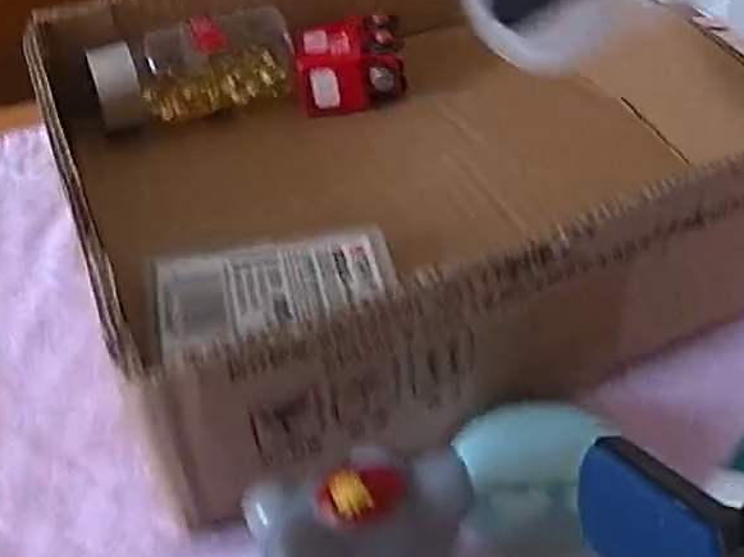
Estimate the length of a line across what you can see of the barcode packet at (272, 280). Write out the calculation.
Physical size: about 8.3 cm
Edges: (157, 309), (387, 252)
Apparent size = sqrt((387 - 157)^2 + (309 - 252)^2) = 237 px
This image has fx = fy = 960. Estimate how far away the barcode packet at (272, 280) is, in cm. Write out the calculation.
Depth = focal length * physical size / apparent size = 960 * 8.3 / 237 = 33.6 cm
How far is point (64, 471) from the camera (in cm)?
30.0
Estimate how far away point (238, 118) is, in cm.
43.7
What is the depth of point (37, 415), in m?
0.320
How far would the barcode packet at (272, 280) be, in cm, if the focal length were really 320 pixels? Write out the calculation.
Depth = focal length * physical size / apparent size = 320 * 8.3 / 237 = 11.2 cm
